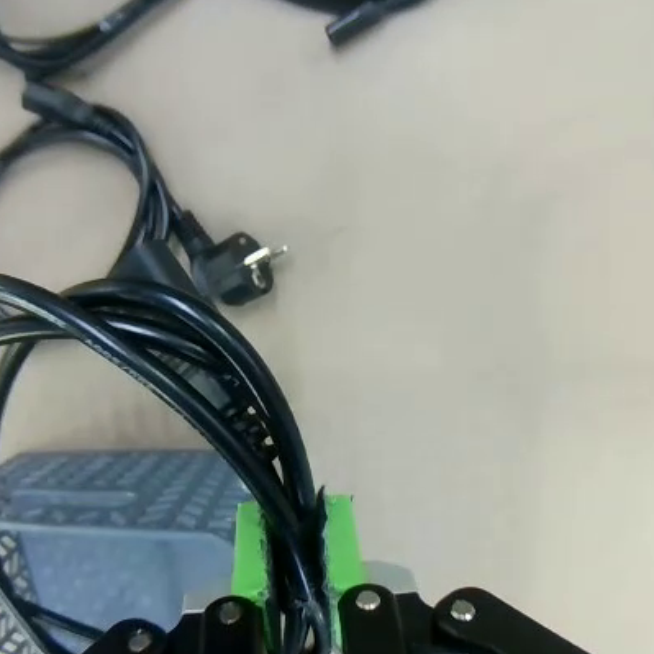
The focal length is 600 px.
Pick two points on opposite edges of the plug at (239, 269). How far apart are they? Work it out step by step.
Actual size ≈ 5.5 cm
Edge pixels: (184, 248), (273, 282)
Size in pixels = √((273 - 184)² + (282 - 248)²) = 95 px
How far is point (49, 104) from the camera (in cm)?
29.1
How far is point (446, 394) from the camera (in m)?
0.345
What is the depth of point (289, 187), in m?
0.323
